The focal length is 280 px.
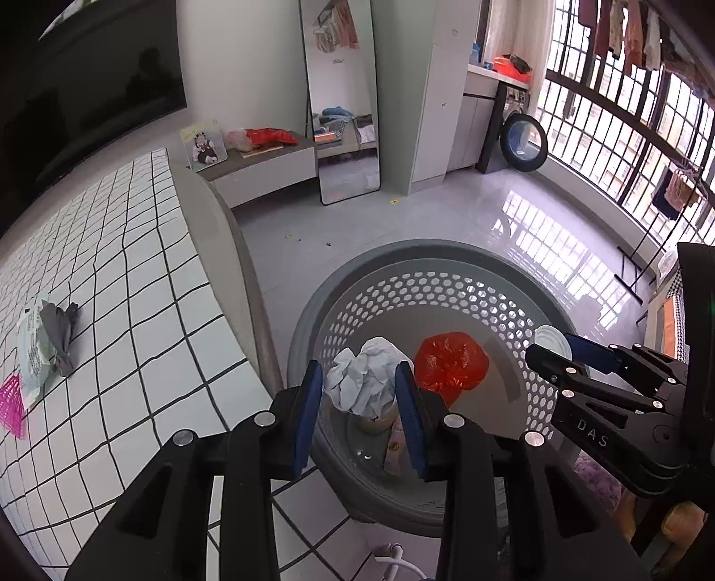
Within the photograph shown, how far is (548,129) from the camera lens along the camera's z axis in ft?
5.943

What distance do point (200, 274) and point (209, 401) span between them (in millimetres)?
106

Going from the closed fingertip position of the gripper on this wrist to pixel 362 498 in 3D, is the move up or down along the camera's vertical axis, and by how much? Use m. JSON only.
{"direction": "down", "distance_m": 0.080}

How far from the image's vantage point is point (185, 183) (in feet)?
0.973

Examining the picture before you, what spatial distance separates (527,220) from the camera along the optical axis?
5.266 ft

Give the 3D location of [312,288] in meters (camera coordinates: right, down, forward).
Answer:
(-0.188, -0.046, 1.126)

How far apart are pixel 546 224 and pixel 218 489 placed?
7.181ft

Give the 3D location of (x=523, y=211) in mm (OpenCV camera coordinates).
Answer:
(1218, -641, 1672)

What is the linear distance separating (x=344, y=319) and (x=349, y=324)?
1.6 centimetres

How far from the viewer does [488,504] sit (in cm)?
4.3

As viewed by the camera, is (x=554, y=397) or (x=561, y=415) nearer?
(x=561, y=415)

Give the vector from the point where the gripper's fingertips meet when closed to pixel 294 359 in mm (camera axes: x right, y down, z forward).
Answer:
(-43, 7, 52)

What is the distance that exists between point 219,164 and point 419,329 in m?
1.255

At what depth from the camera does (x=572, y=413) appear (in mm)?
87

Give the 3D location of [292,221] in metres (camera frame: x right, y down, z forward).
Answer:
(-0.346, -0.411, 1.393)

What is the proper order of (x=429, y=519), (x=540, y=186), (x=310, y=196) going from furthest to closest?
1. (x=540, y=186)
2. (x=310, y=196)
3. (x=429, y=519)

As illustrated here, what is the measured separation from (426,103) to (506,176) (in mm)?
1296

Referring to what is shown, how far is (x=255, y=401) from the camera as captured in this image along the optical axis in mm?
139

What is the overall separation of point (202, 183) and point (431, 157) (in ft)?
5.023

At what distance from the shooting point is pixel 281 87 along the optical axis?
1051mm

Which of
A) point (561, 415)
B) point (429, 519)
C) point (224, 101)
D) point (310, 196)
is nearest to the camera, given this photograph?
point (561, 415)

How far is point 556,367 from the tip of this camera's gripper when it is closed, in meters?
0.123

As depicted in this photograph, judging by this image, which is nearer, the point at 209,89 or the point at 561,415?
the point at 561,415

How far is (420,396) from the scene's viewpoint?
0.093 metres

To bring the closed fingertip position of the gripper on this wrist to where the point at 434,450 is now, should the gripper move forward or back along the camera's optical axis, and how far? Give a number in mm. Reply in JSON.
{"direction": "back", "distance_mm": 62}

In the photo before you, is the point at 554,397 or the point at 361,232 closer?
the point at 554,397

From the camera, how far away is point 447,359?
1.029 feet
